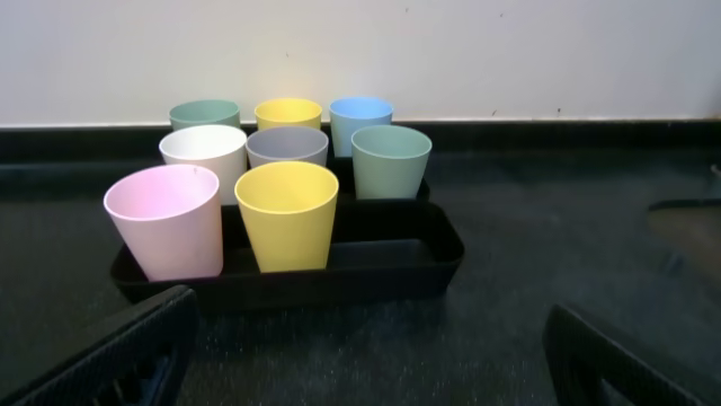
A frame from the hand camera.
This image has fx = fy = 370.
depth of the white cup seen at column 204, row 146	35.4cm
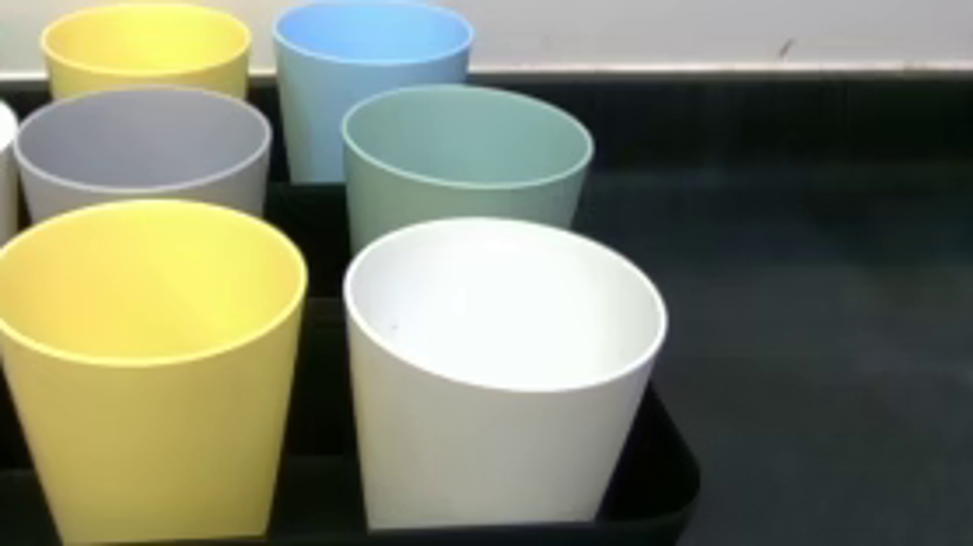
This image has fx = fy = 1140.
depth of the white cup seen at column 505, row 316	30.4cm
